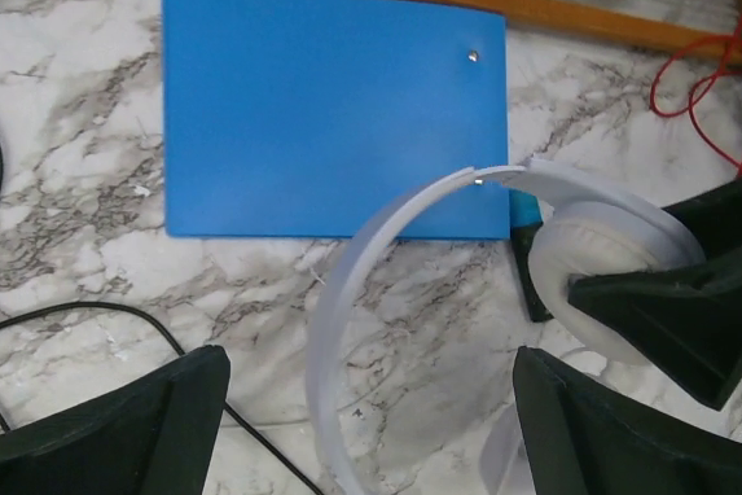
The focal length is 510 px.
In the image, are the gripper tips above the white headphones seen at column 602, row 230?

no

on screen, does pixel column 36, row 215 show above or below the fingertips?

above

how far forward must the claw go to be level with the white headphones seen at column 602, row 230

8.1 cm

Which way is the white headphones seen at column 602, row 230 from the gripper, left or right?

right

